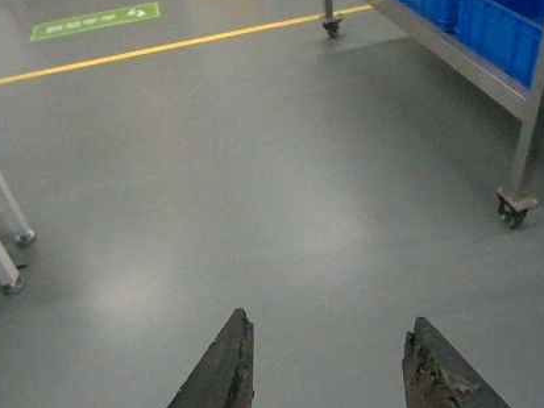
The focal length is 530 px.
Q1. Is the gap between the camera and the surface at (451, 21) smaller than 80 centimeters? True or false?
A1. False

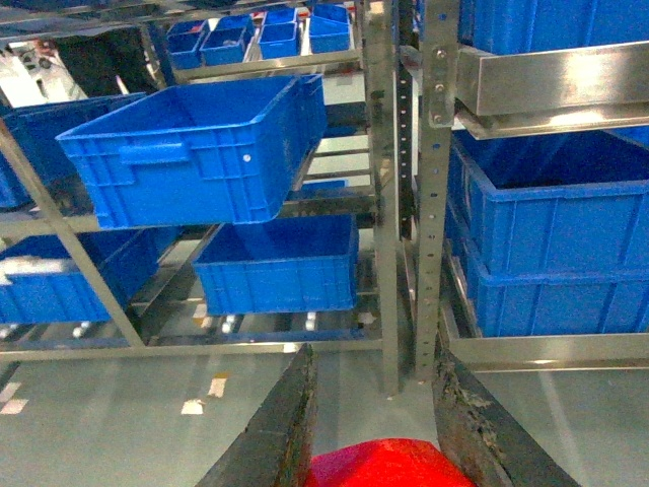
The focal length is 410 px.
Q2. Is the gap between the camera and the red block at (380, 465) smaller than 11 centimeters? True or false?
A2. True

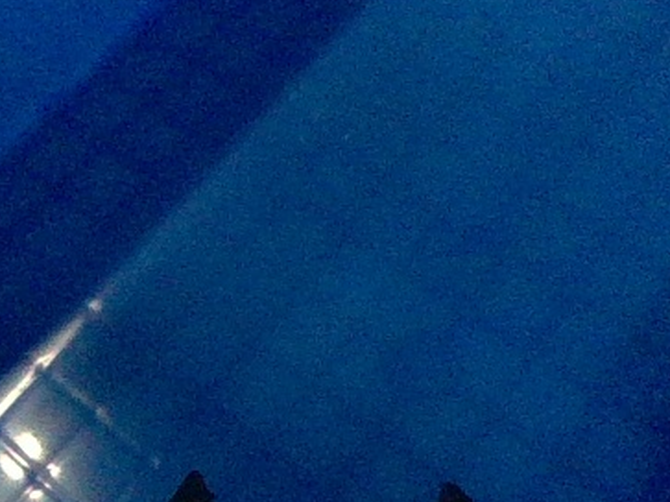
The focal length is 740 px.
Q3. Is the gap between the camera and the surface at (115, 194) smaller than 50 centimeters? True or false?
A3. True

